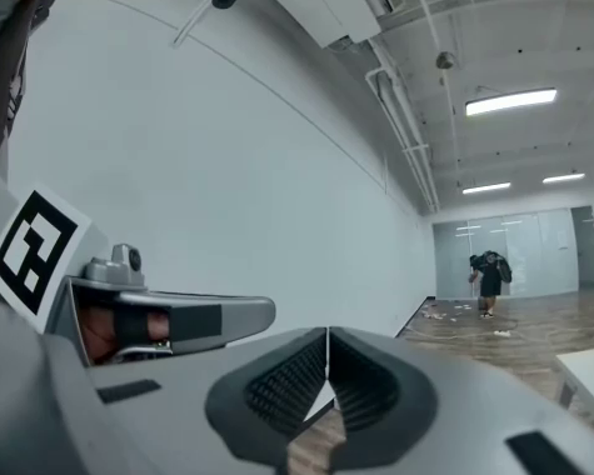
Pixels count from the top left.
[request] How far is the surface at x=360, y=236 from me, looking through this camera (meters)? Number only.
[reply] 1.69
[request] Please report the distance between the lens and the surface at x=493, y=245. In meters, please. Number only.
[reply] 3.42
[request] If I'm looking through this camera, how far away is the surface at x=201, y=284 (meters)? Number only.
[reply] 0.71
